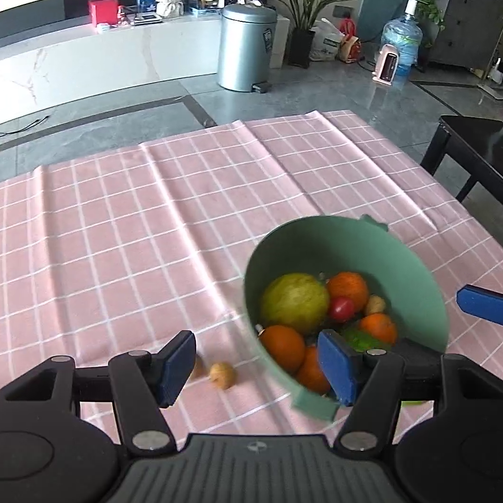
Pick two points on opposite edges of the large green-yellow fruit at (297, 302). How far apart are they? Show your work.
Actual span ≈ 6.2 cm
Endpoints: (263, 295), (327, 309)
Span in the image = √((327 − 263)² + (309 − 295)²) = 66 px
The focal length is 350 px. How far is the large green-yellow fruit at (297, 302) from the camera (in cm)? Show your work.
Distance = focal length × actual span / span in the image = 350 × 6.2 / 66 = 32.9 cm
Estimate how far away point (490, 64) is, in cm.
262.7
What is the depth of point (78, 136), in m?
1.206
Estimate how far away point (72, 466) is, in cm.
4.8
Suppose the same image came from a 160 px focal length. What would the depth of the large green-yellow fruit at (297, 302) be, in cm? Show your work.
Distance = focal length × actual span / span in the image = 160 × 6.2 / 66 = 15.0 cm
